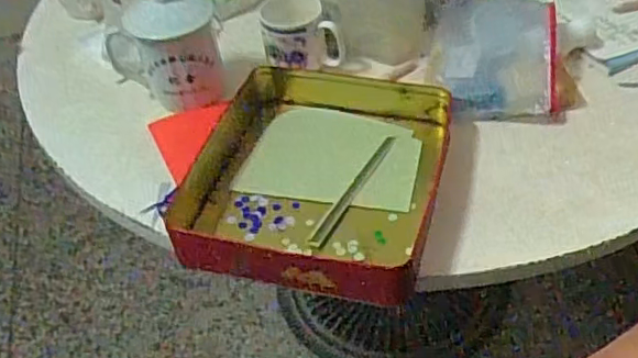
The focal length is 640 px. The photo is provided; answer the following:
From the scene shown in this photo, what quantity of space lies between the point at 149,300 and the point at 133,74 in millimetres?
804

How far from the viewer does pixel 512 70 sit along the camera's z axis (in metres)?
0.776

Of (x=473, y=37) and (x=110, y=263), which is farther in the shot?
(x=110, y=263)

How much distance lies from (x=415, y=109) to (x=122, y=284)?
1039 mm

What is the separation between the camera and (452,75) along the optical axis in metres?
0.764

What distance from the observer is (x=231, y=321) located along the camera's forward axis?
4.679 ft

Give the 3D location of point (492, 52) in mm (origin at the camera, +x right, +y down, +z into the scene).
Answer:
(217, -159, 796)

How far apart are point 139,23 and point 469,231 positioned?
0.419 metres

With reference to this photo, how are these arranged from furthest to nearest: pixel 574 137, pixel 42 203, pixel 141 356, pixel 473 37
1. pixel 42 203
2. pixel 141 356
3. pixel 473 37
4. pixel 574 137

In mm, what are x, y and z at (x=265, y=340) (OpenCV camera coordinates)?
(-114, 349, 1389)

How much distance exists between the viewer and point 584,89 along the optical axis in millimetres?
770

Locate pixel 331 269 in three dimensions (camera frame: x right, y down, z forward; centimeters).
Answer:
(1.2, 8.2, 58.2)

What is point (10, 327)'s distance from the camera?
1.467 metres

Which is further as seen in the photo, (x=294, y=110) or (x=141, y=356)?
(x=141, y=356)

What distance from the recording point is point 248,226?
660 mm

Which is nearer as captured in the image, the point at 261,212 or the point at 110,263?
the point at 261,212

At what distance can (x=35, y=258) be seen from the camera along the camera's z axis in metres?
1.610

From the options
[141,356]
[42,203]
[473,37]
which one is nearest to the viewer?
[473,37]

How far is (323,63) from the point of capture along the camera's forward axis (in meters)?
0.828

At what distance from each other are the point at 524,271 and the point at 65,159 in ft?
1.694

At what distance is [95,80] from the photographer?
0.861 meters

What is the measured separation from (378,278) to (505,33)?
0.404m

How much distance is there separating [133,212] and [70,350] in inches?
33.59
